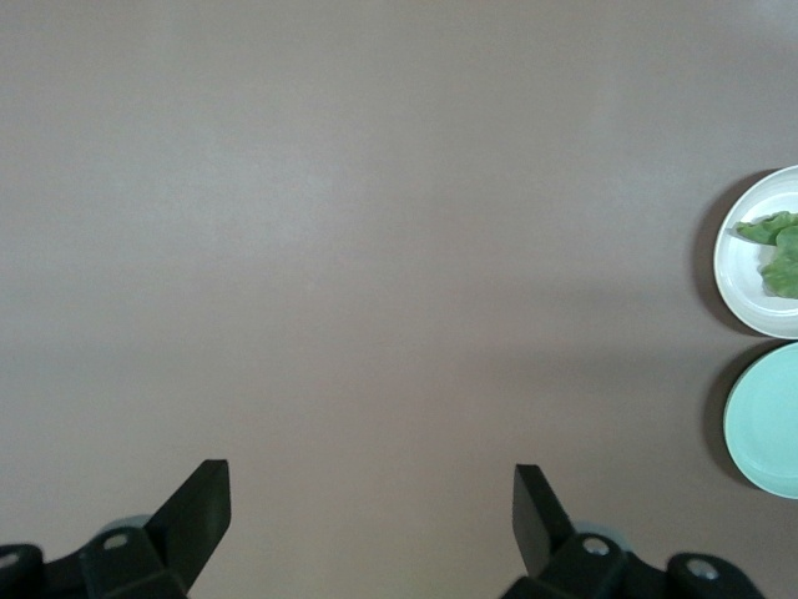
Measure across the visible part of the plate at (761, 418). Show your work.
Physical span ~ 16.2 cm
Opposite edges: (760, 358), (760, 487)
Span in pixels = 487 - 358 = 129 px
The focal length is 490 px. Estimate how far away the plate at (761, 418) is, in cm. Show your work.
Depth = focal length * physical span / span in pixels = 490 * 16.2 / 129 = 61.5 cm
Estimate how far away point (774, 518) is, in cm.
61.2
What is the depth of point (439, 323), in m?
0.595
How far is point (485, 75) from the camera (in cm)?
55.2
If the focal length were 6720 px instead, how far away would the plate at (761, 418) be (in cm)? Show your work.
Depth = focal length * physical span / span in pixels = 6720 * 16.2 / 129 = 843.9 cm
